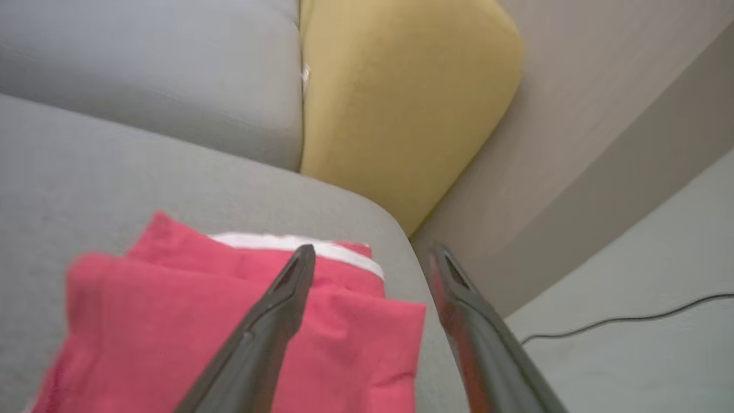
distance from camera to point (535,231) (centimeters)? Roughly 47.8 centimeters
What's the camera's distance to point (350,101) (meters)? Roughly 0.467 meters
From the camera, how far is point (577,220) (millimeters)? Roughly 481 millimeters
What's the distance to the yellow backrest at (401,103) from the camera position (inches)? Roughly 18.2 inches
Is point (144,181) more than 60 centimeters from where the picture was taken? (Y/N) N
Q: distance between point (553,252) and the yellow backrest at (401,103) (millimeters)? Roughly 401 millimeters
